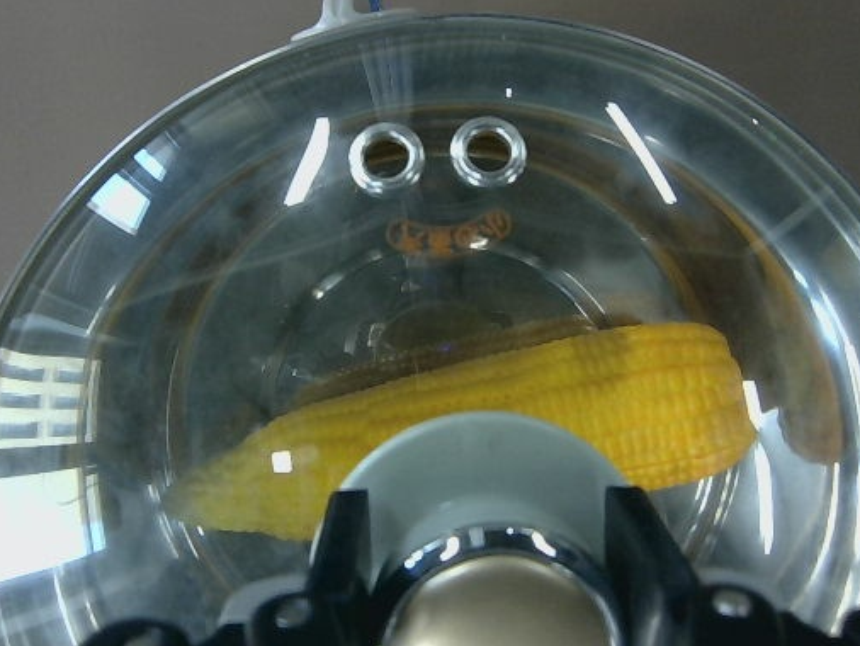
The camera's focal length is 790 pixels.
<question>Report fingertip-to-lid knob range. Report lengths in centimeters. Roughly is fine.</question>
<answer>3 cm</answer>
<question>Sighting down the gripper, is the corn within 1.4 cm of that line?</question>
<answer>no</answer>
<question>tcp to the corn along the approach axis, how far
Report lengths in centimeters. Roughly is fine.</question>
<answer>7 cm</answer>
